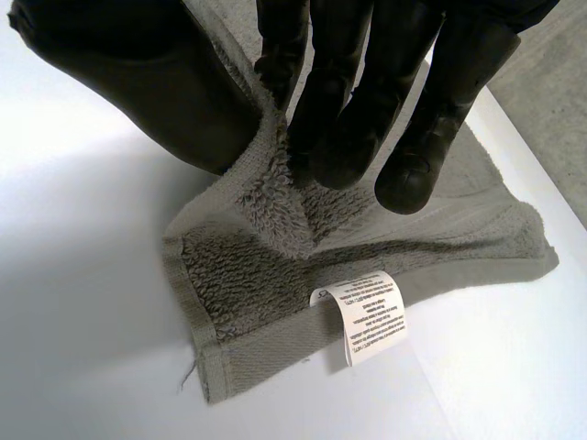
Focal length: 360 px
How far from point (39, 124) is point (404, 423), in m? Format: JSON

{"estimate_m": 0.217}

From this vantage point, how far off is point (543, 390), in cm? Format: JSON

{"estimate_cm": 24.4}

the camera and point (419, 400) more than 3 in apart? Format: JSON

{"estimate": true}

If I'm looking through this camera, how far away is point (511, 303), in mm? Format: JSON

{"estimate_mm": 275}

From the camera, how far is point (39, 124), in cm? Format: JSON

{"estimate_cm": 16.2}

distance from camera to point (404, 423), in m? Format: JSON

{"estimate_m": 0.167}

